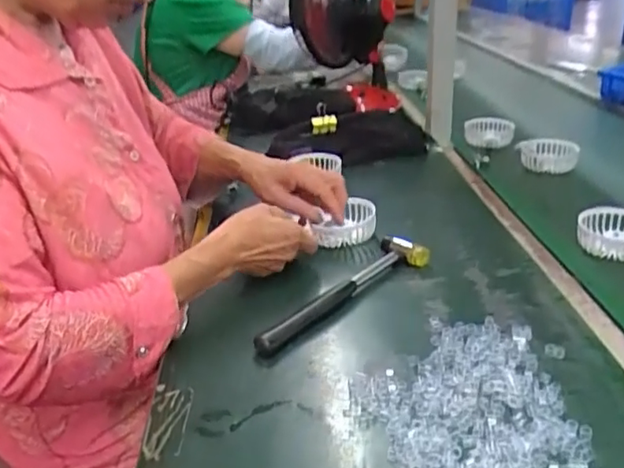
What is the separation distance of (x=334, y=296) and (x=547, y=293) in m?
0.223

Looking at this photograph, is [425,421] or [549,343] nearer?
[425,421]

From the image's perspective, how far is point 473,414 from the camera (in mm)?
457

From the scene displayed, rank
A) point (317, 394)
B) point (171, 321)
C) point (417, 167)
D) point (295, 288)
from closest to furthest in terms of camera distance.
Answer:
point (317, 394), point (171, 321), point (295, 288), point (417, 167)

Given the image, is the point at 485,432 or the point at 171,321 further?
the point at 171,321

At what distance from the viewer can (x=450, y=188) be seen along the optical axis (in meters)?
0.853

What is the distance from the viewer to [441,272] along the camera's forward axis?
0.653 metres

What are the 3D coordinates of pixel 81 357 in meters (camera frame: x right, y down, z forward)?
(-0.197, 0.106, 0.506)

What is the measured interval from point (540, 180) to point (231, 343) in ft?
1.831

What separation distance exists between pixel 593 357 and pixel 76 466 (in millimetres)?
539

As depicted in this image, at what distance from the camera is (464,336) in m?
0.542

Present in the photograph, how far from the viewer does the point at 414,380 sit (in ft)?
1.638

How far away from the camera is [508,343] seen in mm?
526

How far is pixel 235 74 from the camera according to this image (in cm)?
131.6

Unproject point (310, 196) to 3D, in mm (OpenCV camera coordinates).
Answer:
(-1, -47, 727)

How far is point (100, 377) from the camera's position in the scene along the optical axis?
1.757ft

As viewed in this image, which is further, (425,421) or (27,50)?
(27,50)

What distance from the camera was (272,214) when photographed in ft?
2.080

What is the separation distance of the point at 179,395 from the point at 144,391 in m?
0.147

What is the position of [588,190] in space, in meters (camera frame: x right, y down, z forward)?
(0.391, -0.062, 0.807)

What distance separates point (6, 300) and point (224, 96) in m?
0.805

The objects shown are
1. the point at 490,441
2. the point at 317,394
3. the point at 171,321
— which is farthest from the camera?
the point at 171,321

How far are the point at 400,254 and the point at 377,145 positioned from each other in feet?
1.049
